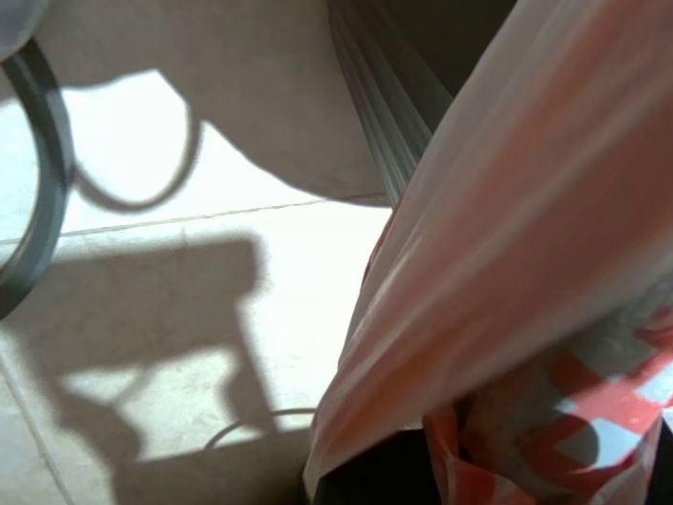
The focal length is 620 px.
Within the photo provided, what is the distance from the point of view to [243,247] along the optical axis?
0.390 meters

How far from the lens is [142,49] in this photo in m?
0.318

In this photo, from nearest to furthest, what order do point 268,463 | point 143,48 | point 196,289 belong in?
point 143,48 < point 196,289 < point 268,463

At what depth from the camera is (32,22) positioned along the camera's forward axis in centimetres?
25.9

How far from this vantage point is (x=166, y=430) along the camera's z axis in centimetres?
46.2

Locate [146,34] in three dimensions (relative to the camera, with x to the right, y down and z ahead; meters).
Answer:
(-0.091, -0.105, 0.314)

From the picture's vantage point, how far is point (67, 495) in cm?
47.8

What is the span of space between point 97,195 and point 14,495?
0.254 metres

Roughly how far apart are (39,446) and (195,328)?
0.139 metres

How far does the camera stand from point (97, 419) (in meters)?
0.440

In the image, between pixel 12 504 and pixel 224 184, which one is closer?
pixel 224 184

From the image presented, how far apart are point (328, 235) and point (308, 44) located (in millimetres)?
120

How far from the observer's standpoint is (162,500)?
509mm

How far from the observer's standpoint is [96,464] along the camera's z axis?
46.7 cm

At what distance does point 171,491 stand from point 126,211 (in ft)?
0.845

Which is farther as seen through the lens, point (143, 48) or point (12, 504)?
point (12, 504)

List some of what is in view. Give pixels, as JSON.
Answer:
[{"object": "bin", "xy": [394, 63]}]

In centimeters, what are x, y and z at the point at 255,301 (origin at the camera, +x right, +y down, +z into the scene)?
(-5.3, 3.2, 41.4)
